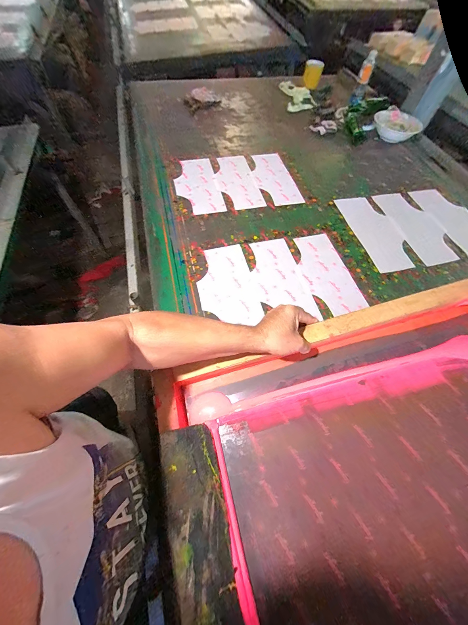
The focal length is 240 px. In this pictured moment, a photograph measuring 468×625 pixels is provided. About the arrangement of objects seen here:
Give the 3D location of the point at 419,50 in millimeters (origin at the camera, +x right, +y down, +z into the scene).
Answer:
(1309, -1854, 1710)

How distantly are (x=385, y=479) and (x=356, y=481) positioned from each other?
47 millimetres

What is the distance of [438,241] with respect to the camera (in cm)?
77.1

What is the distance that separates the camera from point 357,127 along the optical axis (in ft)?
3.494

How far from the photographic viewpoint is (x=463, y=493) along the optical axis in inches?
15.48

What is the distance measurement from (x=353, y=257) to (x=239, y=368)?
48.8cm

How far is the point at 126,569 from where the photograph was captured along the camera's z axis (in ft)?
0.989

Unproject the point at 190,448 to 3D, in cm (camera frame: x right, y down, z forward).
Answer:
(-7.6, 23.6, 42.2)

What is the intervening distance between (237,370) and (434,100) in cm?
144.5

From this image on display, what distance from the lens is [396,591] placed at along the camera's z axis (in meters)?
0.353

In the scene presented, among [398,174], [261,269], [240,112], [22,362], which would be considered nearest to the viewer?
[22,362]

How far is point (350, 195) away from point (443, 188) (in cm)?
34.9

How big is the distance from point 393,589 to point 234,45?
2.640m

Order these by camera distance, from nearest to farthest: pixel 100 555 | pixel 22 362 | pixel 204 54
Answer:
pixel 22 362 → pixel 100 555 → pixel 204 54

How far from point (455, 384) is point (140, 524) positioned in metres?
0.597

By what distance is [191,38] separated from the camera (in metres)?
1.605

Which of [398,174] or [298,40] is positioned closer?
[398,174]

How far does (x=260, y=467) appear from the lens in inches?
17.49

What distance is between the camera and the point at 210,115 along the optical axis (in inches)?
41.65

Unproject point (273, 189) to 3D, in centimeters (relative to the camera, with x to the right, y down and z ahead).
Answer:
(14.2, -43.7, 86.1)

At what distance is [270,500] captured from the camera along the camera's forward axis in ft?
1.375

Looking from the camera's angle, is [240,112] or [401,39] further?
[401,39]
